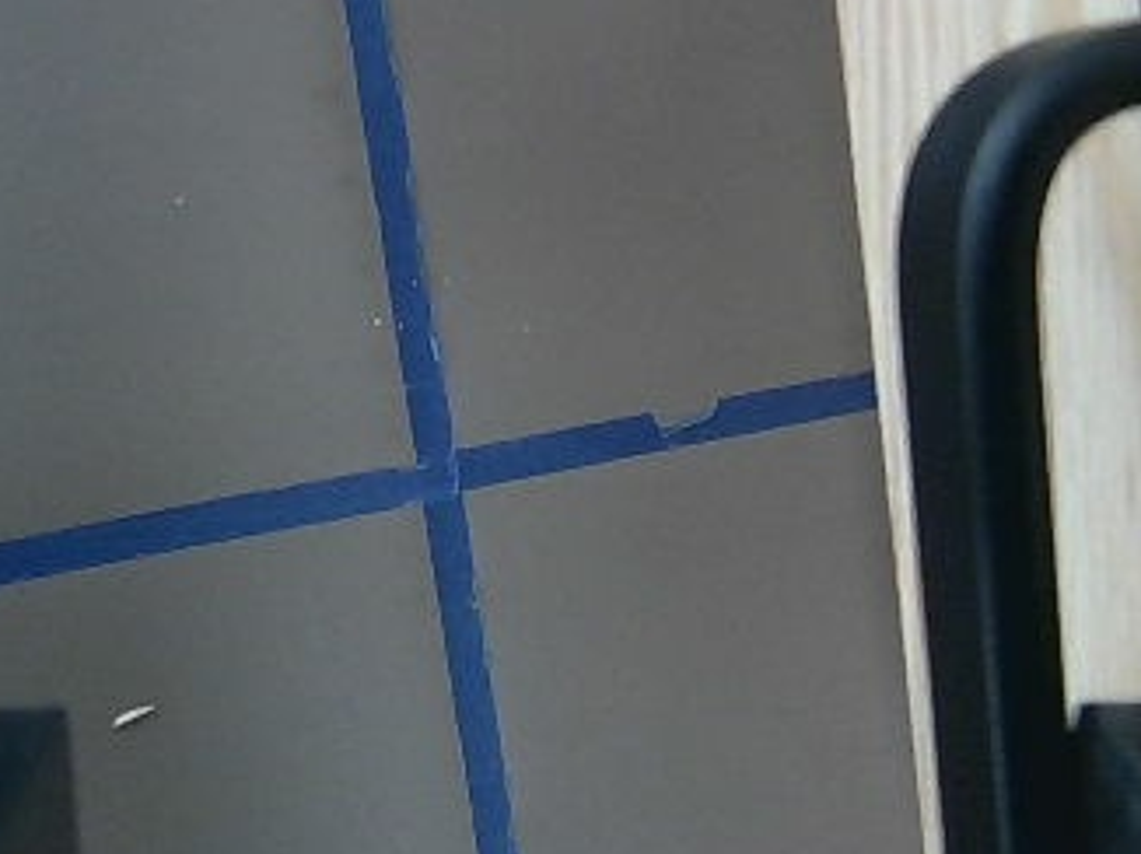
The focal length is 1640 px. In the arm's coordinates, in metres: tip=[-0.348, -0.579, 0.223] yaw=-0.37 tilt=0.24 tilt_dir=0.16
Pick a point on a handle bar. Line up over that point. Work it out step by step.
Handle bar: at (978, 568)
Going straight down, the gripper lands at: (316, 448)
Error right in the picture: about 0.029 m
Error up in the picture: about 0.022 m (measured in the arm's xy plane; from this camera angle, the point appears below the landing spot)
Picture right, in the arm's axes = (cos(yaw), sin(yaw)) = (cos(-0.37), sin(-0.37)) = (0.932, -0.362)
Picture up, in the arm's axes = (-sin(yaw), cos(yaw)) = (0.362, 0.932)
Move = error right * picture right + error up * picture up = 0.029 * (0.932, -0.362) + 0.022 * (0.362, 0.932) = (0.035, 0.010) m
New position = tip + move = (-0.348, -0.579) + (0.035, 0.010) = (-0.313, -0.569) m
Distance to move = sqrt(0.035^2 + 0.010^2) = 0.036 m
Lined up to begin with (within 0.02 m)? 0.036 >= 0.02, so no
